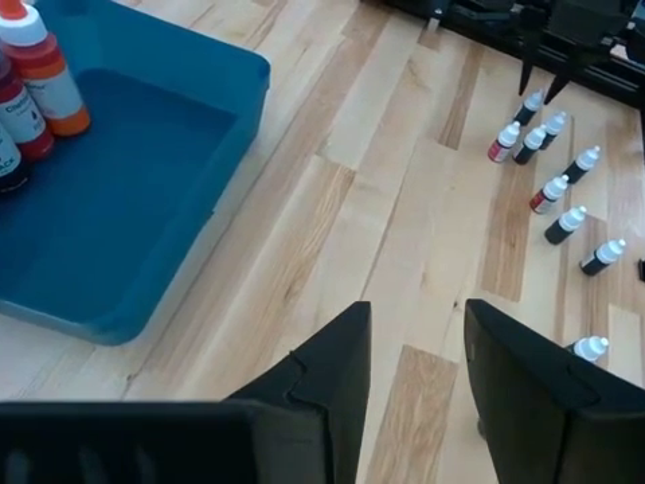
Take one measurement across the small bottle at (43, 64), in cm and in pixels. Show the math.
True span ≈ 3.1 cm
Opposite edges: (22, 77), (61, 53)
Apparent span = √((61 − 22)² + (77 − 53)²) = 46 px
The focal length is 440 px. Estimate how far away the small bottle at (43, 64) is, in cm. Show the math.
Distance = focal length × true span / apparent span = 440 × 3.1 / 46 = 29.7 cm
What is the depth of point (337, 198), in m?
0.40
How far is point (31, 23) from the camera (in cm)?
28.6
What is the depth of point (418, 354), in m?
0.34
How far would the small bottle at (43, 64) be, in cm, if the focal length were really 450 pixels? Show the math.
Distance = focal length × true span / apparent span = 450 × 3.1 / 46 = 30.3 cm
